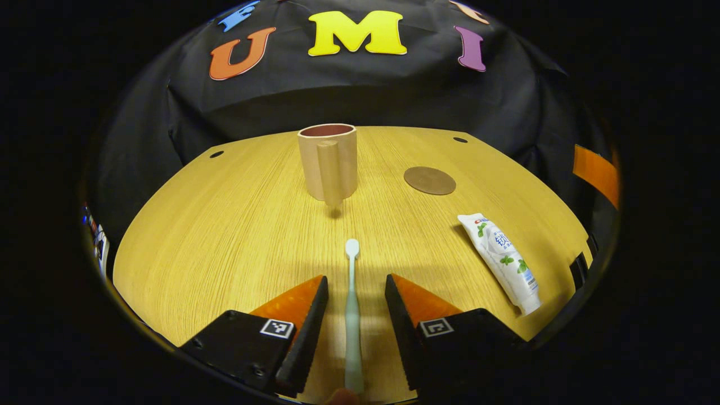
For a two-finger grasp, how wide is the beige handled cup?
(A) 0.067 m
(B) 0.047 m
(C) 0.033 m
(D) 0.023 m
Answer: (A) 0.067 m
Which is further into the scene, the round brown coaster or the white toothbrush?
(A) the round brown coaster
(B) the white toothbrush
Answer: (A) the round brown coaster
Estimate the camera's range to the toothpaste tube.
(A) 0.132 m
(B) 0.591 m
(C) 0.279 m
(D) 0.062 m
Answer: (A) 0.132 m
